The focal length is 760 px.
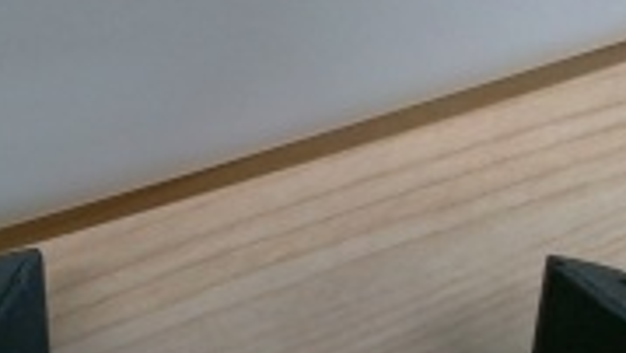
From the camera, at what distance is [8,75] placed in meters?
0.09

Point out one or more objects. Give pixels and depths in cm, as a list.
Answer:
- bin wall [176, 1]: 8.8 cm

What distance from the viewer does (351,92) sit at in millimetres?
113

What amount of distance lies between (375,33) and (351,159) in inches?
1.13

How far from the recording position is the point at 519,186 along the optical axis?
13.0 cm

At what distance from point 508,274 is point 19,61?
7.7 cm

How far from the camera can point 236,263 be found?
0.12 meters

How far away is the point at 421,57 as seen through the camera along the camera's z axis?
0.374ft

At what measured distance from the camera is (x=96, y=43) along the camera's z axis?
0.09 m

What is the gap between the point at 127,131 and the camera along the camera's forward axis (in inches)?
3.94

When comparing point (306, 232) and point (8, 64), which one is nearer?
point (8, 64)

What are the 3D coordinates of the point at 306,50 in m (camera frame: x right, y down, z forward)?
(-0.001, -0.016, 0.103)

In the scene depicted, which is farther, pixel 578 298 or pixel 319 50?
pixel 319 50

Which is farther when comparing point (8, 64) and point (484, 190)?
point (484, 190)

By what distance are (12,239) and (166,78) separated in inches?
1.57

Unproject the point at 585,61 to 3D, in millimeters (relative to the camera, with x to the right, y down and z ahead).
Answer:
(49, -20, 148)

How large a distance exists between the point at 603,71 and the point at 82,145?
97 millimetres

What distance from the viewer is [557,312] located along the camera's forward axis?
87 mm
